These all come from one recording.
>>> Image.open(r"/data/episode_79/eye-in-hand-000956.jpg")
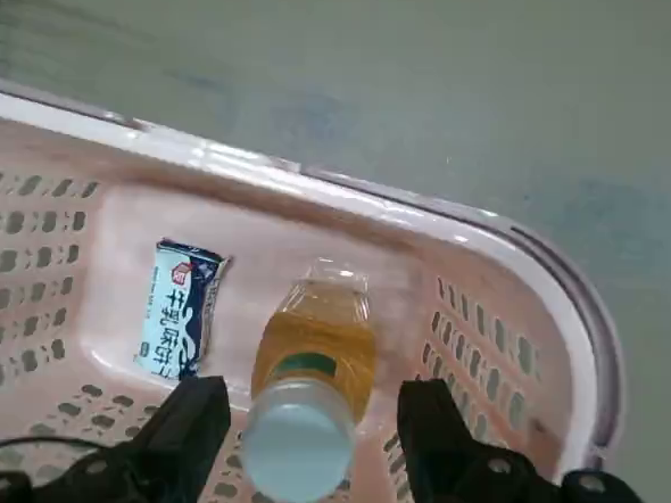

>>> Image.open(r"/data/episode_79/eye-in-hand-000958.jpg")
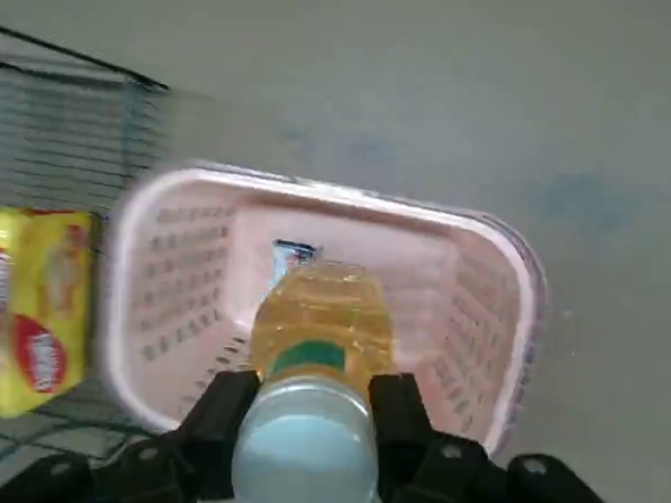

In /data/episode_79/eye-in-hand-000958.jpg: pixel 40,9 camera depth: 0.469 metres
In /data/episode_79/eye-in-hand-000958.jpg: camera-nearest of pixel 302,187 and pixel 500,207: pixel 302,187
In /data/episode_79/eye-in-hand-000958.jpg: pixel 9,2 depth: 0.472 metres
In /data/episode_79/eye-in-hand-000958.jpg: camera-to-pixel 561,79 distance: 0.414 metres
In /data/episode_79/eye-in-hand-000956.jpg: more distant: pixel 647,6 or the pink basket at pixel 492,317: pixel 647,6
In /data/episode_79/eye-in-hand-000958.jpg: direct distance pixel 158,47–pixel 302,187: 0.287 metres
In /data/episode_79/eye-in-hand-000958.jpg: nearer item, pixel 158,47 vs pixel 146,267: pixel 146,267
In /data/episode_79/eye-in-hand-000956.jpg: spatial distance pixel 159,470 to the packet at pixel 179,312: 0.201 metres
